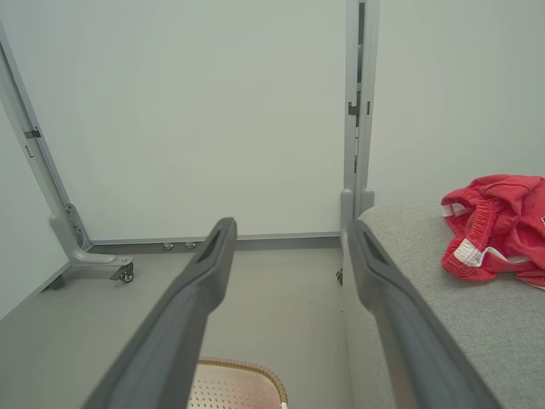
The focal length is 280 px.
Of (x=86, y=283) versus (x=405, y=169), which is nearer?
(x=405, y=169)

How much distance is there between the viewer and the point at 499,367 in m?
0.226

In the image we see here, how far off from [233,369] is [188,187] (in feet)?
1.996

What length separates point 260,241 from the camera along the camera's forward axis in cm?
104.3

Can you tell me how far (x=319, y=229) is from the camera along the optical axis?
3.127ft

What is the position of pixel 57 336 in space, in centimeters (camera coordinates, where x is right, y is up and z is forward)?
(-59.3, -36.5, 76.4)

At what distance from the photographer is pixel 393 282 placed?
7.7 centimetres

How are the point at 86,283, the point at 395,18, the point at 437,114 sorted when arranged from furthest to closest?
the point at 86,283 > the point at 437,114 > the point at 395,18

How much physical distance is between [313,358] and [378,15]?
2.759 ft

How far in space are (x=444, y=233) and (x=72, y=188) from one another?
1.105 metres

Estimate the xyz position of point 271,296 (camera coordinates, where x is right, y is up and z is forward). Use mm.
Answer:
(-2, -268, 810)

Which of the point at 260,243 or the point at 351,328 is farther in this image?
the point at 260,243

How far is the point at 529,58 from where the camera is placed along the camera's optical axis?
0.668 metres

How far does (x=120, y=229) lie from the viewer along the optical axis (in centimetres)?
102.4

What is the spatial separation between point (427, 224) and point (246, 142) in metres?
0.573

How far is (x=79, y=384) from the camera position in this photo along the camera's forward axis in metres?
0.631

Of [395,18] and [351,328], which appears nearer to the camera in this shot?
[351,328]

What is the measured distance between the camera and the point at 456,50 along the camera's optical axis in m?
0.685

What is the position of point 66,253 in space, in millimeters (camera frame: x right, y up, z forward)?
(-673, -161, 915)

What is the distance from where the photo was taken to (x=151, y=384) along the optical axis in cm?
5.5

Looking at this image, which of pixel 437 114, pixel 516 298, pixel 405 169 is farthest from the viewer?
pixel 405 169

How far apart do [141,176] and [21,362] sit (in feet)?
1.924

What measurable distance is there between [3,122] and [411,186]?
1173 mm
